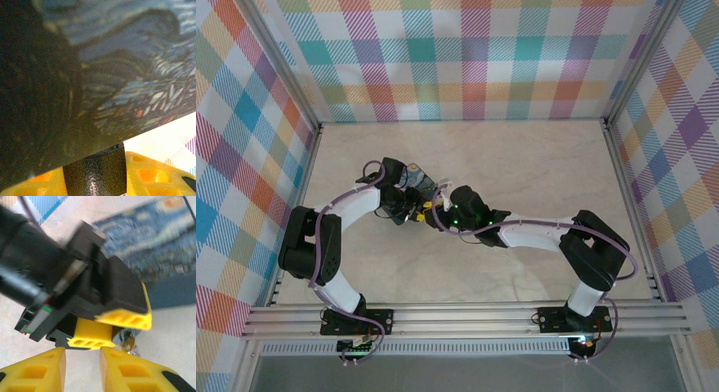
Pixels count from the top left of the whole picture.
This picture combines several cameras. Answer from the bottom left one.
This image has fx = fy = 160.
<question>how much left or right till im lined up with the tin near (163, 249)
Roughly is fine.</question>
<answer>0.09m to the right</answer>
<question>Find the depth of the tin near (163, 249). Roughly is fine.</question>
<answer>approximately 0.17m</answer>
<question>For the gripper to line up with the tin near (163, 249), what vertical move in the gripper's own frame is needed? Roughly is fine.</question>
<answer>0.04m up</answer>
